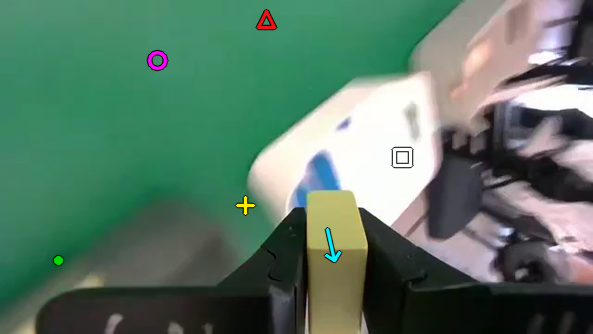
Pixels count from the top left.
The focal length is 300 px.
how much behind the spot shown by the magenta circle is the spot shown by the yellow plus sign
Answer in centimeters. 8.4cm
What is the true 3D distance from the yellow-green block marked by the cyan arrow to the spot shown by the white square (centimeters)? 33.4cm
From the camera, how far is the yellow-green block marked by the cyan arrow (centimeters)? 7.4cm
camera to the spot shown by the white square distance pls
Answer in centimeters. 38.2cm
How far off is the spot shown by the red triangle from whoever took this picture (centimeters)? 25.1cm
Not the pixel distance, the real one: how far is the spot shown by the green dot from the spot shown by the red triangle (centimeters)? 24.3cm
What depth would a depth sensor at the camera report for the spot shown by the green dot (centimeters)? 21.3cm
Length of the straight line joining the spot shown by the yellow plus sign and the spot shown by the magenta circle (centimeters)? 14.9cm
